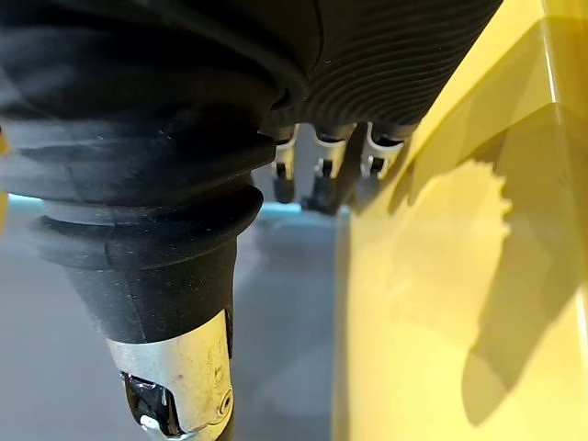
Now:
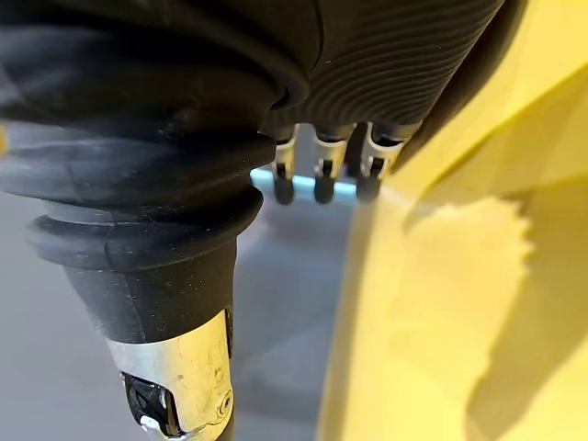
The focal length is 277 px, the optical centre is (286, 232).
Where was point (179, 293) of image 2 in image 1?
on the gripper
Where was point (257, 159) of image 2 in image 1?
on the gripper
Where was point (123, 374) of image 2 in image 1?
on the gripper
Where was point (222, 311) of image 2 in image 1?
on the gripper
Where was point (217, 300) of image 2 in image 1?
on the gripper
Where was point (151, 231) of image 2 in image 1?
on the gripper
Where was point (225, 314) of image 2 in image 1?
on the gripper
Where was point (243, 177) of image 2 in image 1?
on the gripper
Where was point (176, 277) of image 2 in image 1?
on the gripper
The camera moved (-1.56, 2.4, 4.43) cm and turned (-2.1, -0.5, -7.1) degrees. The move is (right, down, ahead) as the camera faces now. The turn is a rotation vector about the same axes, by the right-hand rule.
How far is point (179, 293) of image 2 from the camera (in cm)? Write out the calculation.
Same point in image 1: it moves with the camera, so can't triangulate
Depth by eye ≈ 6.7 cm
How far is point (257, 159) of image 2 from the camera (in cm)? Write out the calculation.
Same point in image 1: it moves with the camera, so can't triangulate
Depth by eye ≈ 6.6 cm
